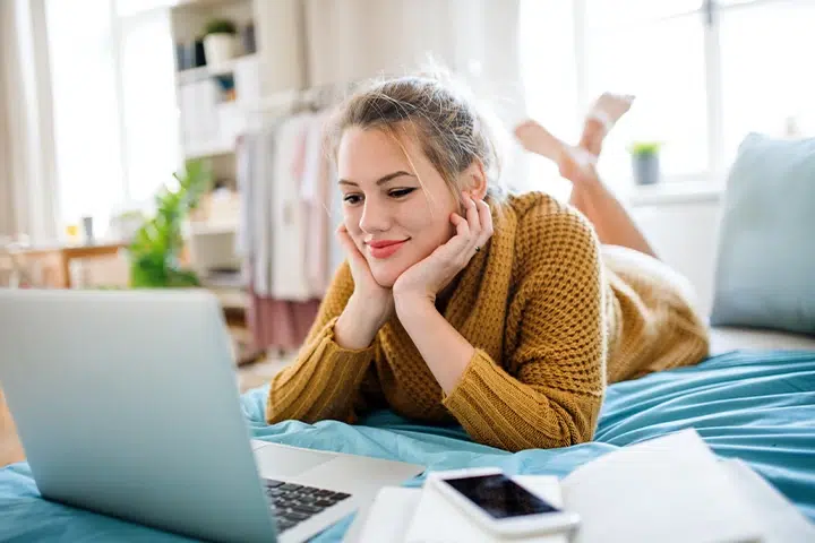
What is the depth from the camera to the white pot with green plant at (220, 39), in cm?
411.3
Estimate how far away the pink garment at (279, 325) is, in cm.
368.0
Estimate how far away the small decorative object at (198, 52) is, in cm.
421.9
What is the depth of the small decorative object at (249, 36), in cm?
404.3
